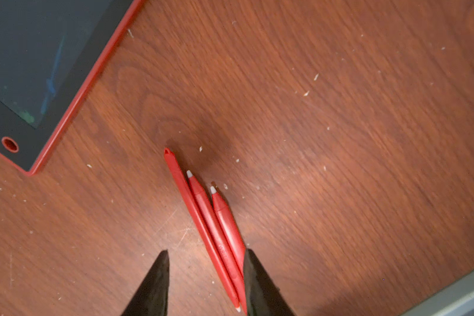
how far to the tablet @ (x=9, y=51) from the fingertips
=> The tablet @ (x=9, y=51) is 156 mm away.
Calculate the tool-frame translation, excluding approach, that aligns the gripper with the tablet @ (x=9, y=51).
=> It's 116 mm to the left and 84 mm up.
